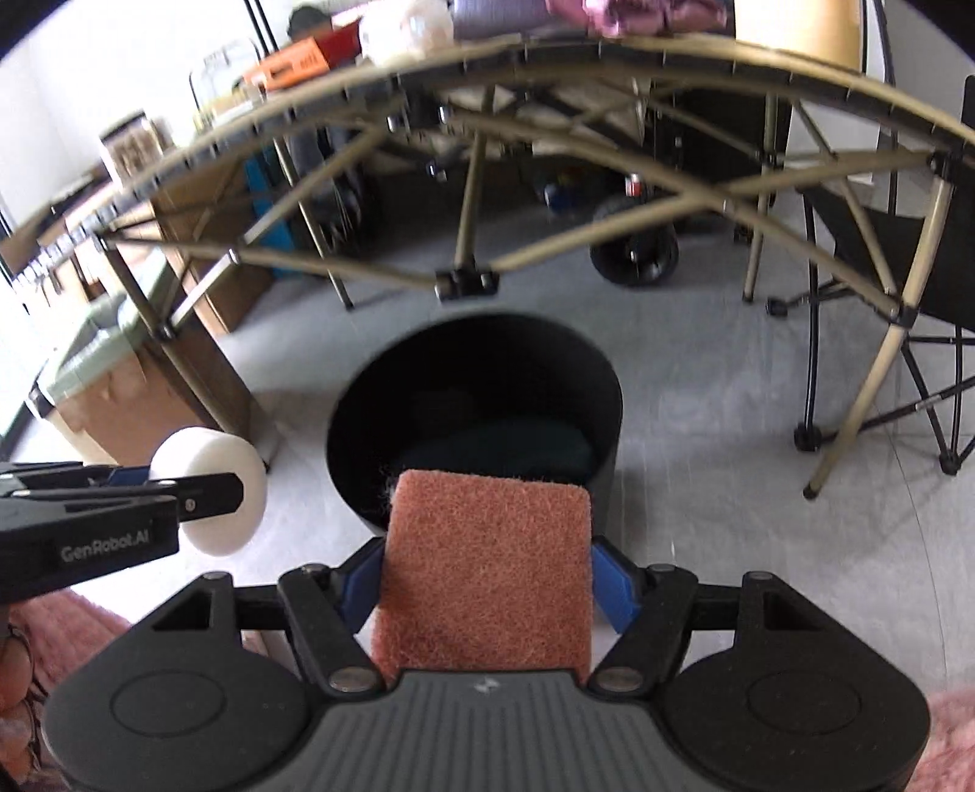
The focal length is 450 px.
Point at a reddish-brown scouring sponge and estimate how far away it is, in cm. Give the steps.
Position in the image: (485, 568)
Edges: (382, 574), (591, 587)
Apparent span = sqrt((591 - 382)**2 + (587 - 574)**2) = 209 px
Real span ~ 6.1 cm
Depth = focal length * real span / apparent span = 450 * 6.1 / 209 = 13.1 cm
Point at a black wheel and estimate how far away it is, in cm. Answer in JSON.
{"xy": [641, 259], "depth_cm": 74.1}
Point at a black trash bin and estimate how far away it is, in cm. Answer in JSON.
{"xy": [489, 394], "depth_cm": 44.5}
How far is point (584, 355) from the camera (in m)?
0.35
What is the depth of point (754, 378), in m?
0.63
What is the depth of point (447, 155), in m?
0.70
